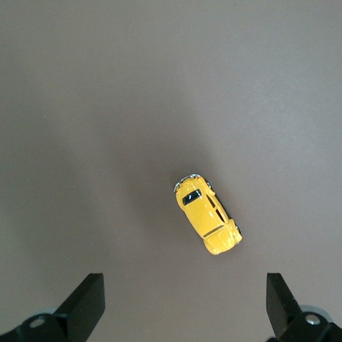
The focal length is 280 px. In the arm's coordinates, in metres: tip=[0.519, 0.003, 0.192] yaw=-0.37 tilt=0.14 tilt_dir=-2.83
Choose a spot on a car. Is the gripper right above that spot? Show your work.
Car: pixel (208, 214)
Going straight down, the gripper lands at: (210, 200)
Gap right in the picture ≈ -0.002 m
Gap up in the picture ≈ -0.016 m
Picture right, in the arm's axes = (cos(yaw), sin(yaw)) = (cos(-0.37), sin(-0.37)) = (0.932, -0.362)
Picture up, in the arm's axes = (-sin(yaw), cos(yaw)) = (0.362, 0.932)
Move = gap right × picture right + gap up × picture up = -0.002 × (0.932, -0.362) + (-0.016) × (0.362, 0.932) = (-0.008, -0.014) m
New position = tip + move = (0.519, 0.003) + (-0.008, -0.014) = (0.511, -0.011) m
Length of the move = √((-0.008)² + (-0.014)²) = 0.016 m
Lined up (within 0.02 m)? 0.016 < 0.02, so yes
